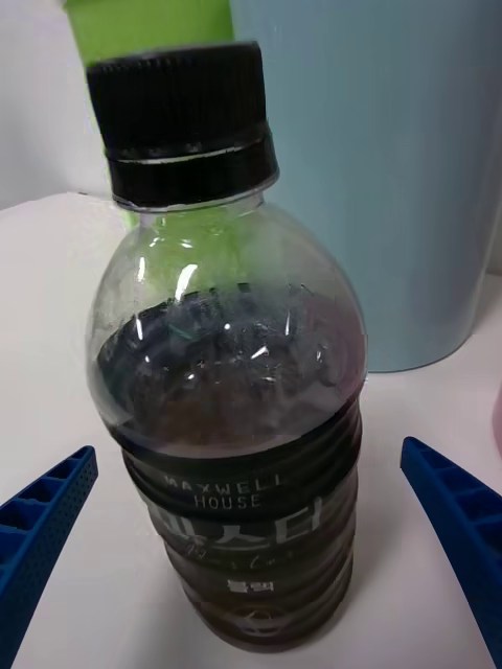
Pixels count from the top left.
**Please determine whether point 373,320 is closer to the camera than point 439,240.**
No.

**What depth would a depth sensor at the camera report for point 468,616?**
Depth: 15.2 centimetres.

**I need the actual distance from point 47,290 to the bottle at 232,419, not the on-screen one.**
About 40.9 centimetres apart.

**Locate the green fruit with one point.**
I'd need a view that shows the green fruit, and this one doesn't.

